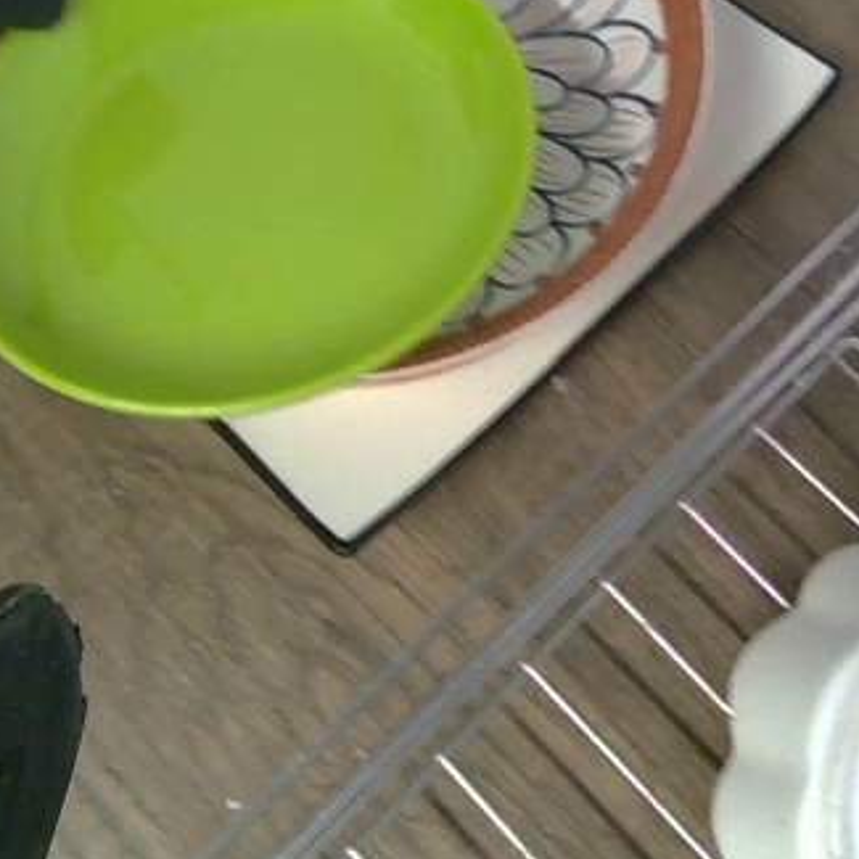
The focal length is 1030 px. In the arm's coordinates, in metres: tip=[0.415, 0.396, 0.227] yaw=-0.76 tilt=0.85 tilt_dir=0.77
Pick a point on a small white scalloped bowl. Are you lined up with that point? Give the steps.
Small white scalloped bowl: pixel (857, 796)
Spot straight below the gripper: (506, 700)
Gap right in the picture ~ 0.071 m
Gap up in the picture ~ -0.019 m
Picture right, in the arm's axes = (cos(yaw), sin(yaw)) = (cos(-0.76), sin(-0.76)) = (0.725, -0.689)
Picture up, in the arm's axes = (-sin(yaw), cos(yaw)) = (0.689, 0.725)
Move = gap right * picture right + gap up * picture up = 0.071 * (0.725, -0.689) + (-0.019) * (0.689, 0.725) = (0.038, -0.063) m
New position = tip + move = (0.415, 0.396) + (0.038, -0.063) = (0.453, 0.333) m
Length of the move = sqrt(0.038**2 + (-0.063)**2) = 0.074 m
Lined up (within 0.02 m)? 0.074 >= 0.02, so no
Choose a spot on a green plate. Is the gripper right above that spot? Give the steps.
Green plate: pixel (223, 188)
Spot straight below the gripper: (506, 700)
Gap right in the picture ~ -0.077 m
Gap up in the picture ~ 0.125 m
Picture right, in the arm's axes = (cos(yaw), sin(yaw)) = (cos(-0.76), sin(-0.76)) = (0.725, -0.689)
Picture up, in the arm's axes = (-sin(yaw), cos(yaw)) = (0.689, 0.725)
Move = gap right * picture right + gap up * picture up = -0.077 * (0.725, -0.689) + 0.125 * (0.689, 0.725) = (0.030, 0.144) m
New position = tip + move = (0.415, 0.396) + (0.030, 0.144) = (0.445, 0.540) m
Length of the move = sqrt(0.030**2 + 0.144**2) = 0.147 m
Lined up (within 0.02 m)? 0.147 >= 0.02, so no
